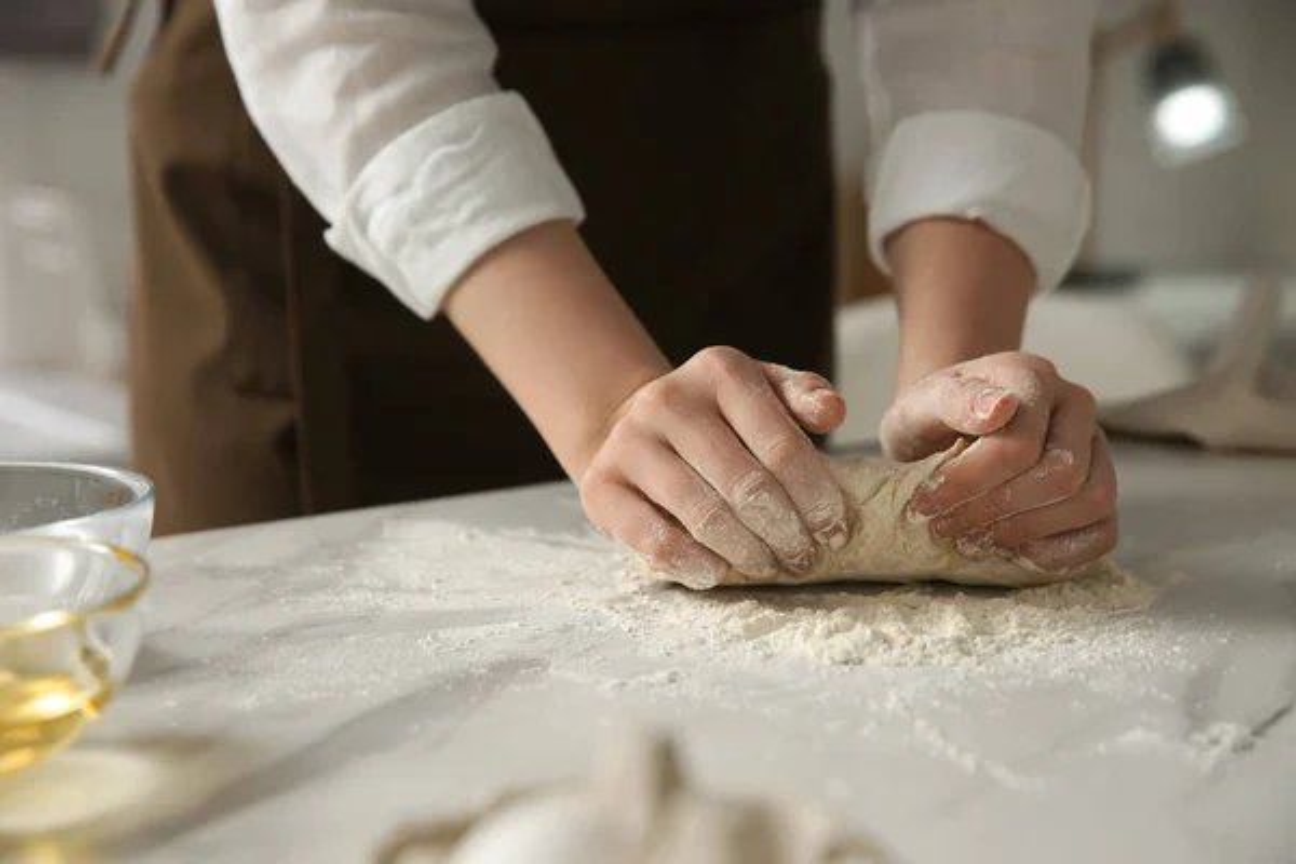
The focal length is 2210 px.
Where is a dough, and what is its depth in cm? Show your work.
Location: (895, 538)
Endpoints: (640, 560), (1094, 569)
Apparent span = √((1094 − 640)² + (569 − 560)²) = 454 px
Actual span ≈ 22.0 cm
Distance from the camera = focal length × actual span ÷ apparent span = 2210 × 22.0 ÷ 454 = 107.1 cm
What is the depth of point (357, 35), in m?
1.184
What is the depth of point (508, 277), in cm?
117.0
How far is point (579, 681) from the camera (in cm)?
94.5
